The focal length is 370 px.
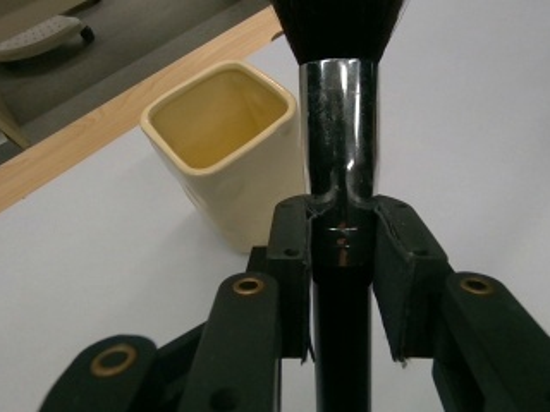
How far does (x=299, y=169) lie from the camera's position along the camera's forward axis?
0.26m

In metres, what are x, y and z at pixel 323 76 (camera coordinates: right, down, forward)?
(0.012, -0.030, 0.086)

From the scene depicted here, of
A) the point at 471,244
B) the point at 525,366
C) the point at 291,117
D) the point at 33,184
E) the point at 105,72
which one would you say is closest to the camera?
the point at 525,366

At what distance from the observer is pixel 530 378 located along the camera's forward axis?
0.151 ft

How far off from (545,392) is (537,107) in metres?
0.36

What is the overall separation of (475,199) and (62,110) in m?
1.59

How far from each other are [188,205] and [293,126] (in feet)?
0.50

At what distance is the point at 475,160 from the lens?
305 millimetres

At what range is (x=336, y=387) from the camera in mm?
94

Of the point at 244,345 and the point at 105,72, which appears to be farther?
the point at 105,72

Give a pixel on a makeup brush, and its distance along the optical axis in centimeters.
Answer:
(339, 155), 8.9 centimeters

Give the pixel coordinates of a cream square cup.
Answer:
(226,146)

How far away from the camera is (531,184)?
0.28 metres

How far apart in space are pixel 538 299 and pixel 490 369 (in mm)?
244

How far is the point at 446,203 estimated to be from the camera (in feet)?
0.95

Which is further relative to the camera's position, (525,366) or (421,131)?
(421,131)

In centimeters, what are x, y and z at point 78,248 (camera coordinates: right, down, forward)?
(-17.0, 3.7, 33.7)

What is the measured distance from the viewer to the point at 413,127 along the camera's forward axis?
0.34 metres

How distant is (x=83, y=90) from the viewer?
5.067ft
